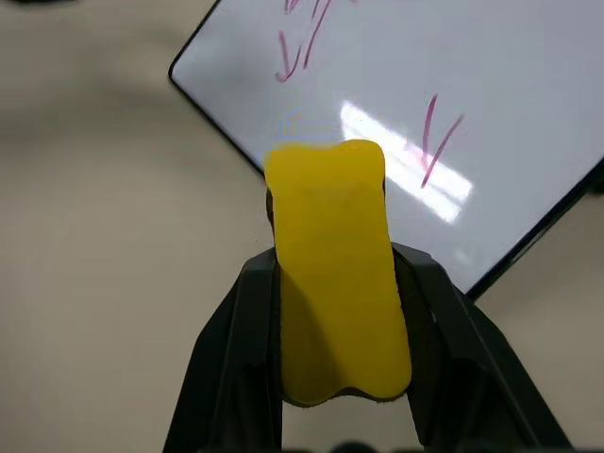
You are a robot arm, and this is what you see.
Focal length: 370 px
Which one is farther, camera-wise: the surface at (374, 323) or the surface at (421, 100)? surface at (421, 100)
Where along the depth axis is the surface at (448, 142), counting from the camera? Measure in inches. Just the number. 7
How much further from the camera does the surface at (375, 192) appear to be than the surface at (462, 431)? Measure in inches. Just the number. 1
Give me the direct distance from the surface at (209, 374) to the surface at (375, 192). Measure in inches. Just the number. 2
